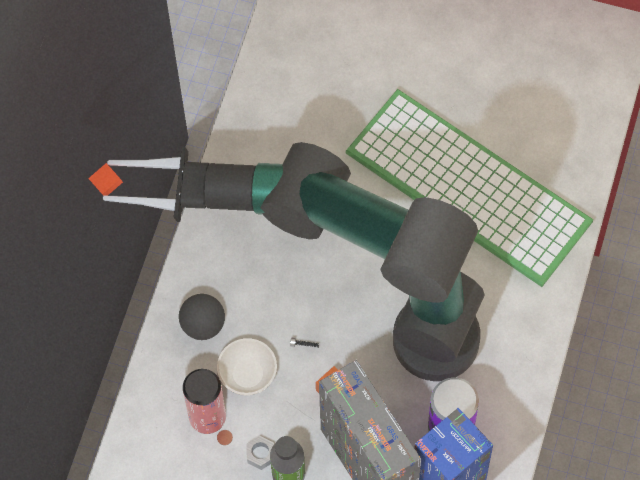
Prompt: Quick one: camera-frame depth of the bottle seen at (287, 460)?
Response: 2.93 meters

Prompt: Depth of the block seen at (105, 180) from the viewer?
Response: 3.11 meters

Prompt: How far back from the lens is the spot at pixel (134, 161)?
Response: 3.11 meters

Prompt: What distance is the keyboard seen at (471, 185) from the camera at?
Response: 3.19 meters

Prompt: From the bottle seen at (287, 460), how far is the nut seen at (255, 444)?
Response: 0.12 meters

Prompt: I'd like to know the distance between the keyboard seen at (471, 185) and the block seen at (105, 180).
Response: 0.54 meters

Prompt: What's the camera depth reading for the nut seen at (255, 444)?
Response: 3.03 meters

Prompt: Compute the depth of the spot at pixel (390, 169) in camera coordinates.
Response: 3.20 meters

